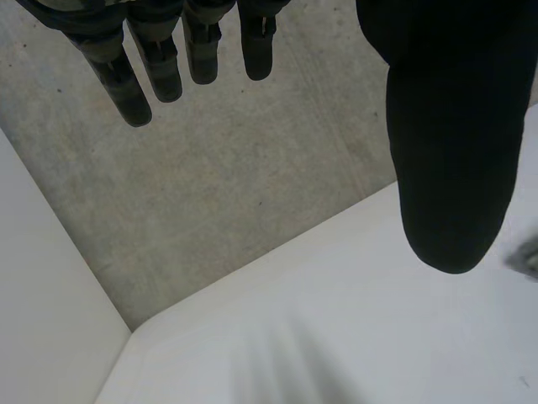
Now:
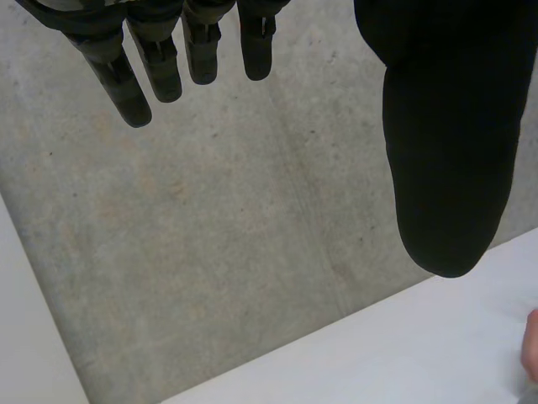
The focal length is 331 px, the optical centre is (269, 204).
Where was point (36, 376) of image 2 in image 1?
[51, 269]
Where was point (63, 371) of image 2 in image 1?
[80, 271]
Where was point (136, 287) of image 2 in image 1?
[141, 184]
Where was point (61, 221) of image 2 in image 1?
[51, 121]
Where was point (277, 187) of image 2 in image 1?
[278, 62]
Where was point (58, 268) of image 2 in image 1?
[56, 171]
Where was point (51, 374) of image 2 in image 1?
[68, 271]
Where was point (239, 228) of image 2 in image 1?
[242, 111]
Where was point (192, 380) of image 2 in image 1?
[212, 275]
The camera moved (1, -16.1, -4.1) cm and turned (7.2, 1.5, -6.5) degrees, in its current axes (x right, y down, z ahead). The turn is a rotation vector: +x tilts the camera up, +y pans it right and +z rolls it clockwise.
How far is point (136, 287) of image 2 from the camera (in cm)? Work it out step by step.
In image 1: (141, 184)
Lens distortion: small
With the camera's turn undone = (141, 184) rotated by (-7.2, -1.5, 6.5) degrees = (132, 211)
Disparity in y = 211 - 287 = -76 px
Pixels from centre = 211 - 204 = 7 px
Depth = (focal length × move down - pixels from centre × move ahead) / disparity = (331 × (-16.1) - 7 × (-4.1)) / (-76) = (-5329.1 - (-28.7)) / (-76) = -5300.4 / (-76) = 69.7 cm
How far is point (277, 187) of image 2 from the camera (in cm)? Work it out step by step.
In image 1: (278, 62)
Lens distortion: small
With the camera's turn undone = (278, 62) rotated by (-7.2, -1.5, 6.5) degrees = (282, 110)
Disparity in y = 110 - 187 = -77 px
Pixels from centre = 110 - 204 = -94 px
Depth = (focal length × move down - pixels from centre × move ahead) / disparity = (331 × (-16.1) - (-94) × (-4.1)) / (-77) = (-5329.1 - 385.4) / (-77) = -5714.5 / (-77) = 74.2 cm
